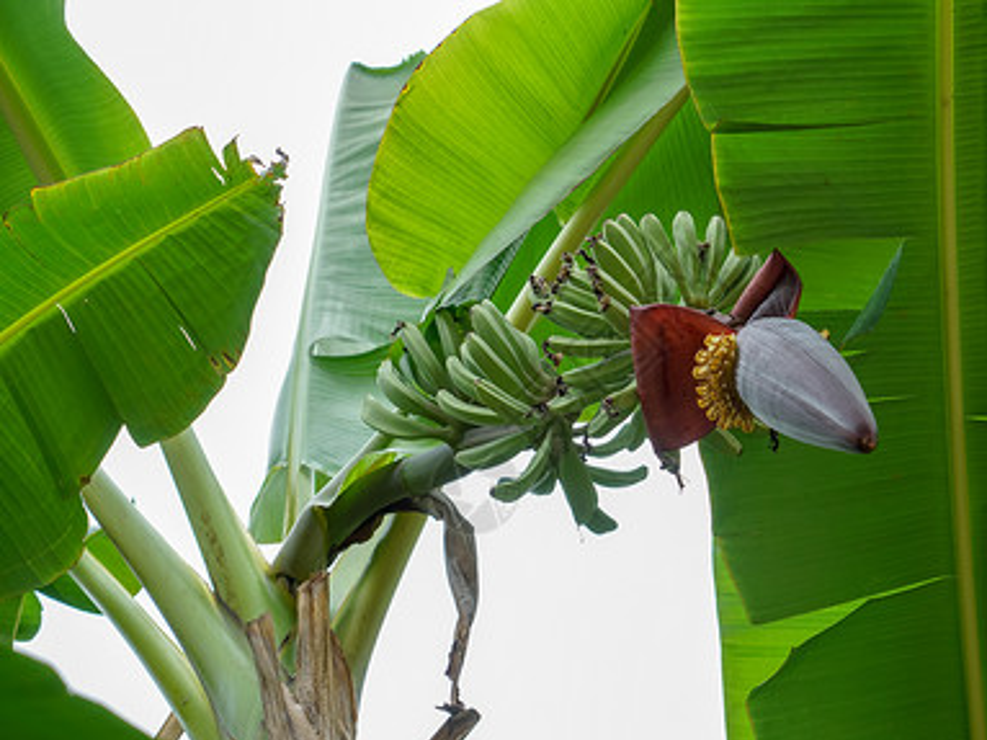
the depth at the leaf stem near (184,609)?
(1) 2.39 metres
(2) 1.53 metres
(1) 2.39 metres

Which one is more distant from the lens: the purple banana blossom near (746,370) or the green banana leaf near (333,315)?
(1) the green banana leaf
(2) the purple banana blossom
(1) the green banana leaf

What's the camera's distance to the banana bunch near (529,377)?
(1) 1.11 metres
(2) 8.98 metres
(3) 2.23 metres
(4) 4.47 metres
(3) 2.23 metres

i need the depth for the green banana near (511,344)
(1) 1.06 metres
(2) 2.23 metres
(2) 2.23 metres

Compute the depth of the unripe banana near (689,259) in camera coordinates.
(1) 2.26 metres
(2) 1.11 metres
(3) 0.55 metres
(4) 4.59 metres
(1) 2.26 metres

how far is the purple banana blossom near (746,370) from the green banana leaf near (333,315) in real life
(1) 2.27 metres
(2) 1.15 metres
(2) 1.15 metres

depth of the point at (862,635)
(1) 1.08 metres
(2) 0.23 metres
(3) 0.50 metres
(4) 2.36 metres
(4) 2.36 metres

